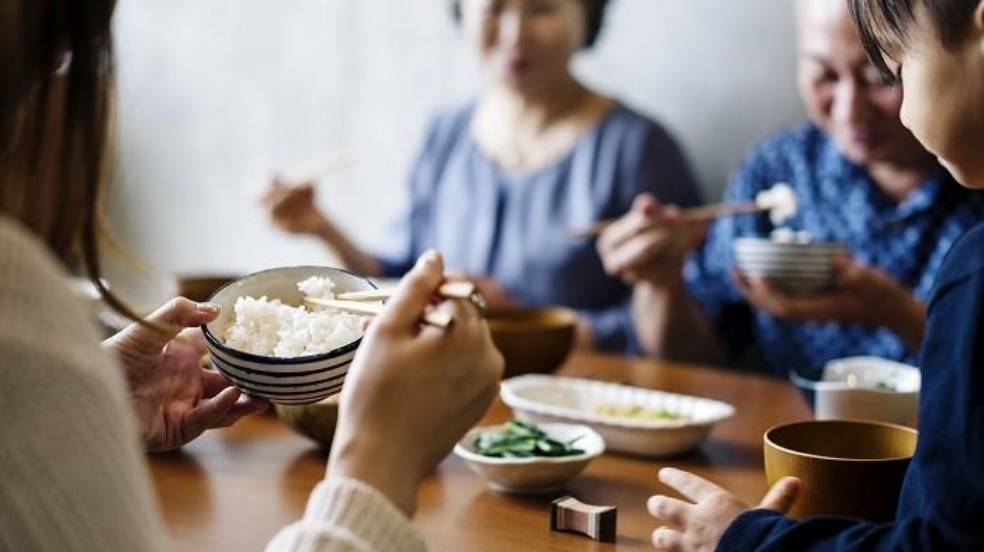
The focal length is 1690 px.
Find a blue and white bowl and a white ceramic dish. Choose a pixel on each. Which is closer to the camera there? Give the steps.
Blue and white bowl: at (274, 368), depth ~ 116.8 cm
White ceramic dish: at (616, 395), depth ~ 153.3 cm
Depths: 116.8 < 153.3
Closer: blue and white bowl
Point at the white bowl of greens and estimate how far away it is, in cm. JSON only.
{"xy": [529, 454], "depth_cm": 131.8}
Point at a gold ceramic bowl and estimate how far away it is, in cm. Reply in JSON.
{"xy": [841, 465], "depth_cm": 115.4}
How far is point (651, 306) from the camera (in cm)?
205.0
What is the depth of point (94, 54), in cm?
103.0
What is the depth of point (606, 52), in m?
2.445
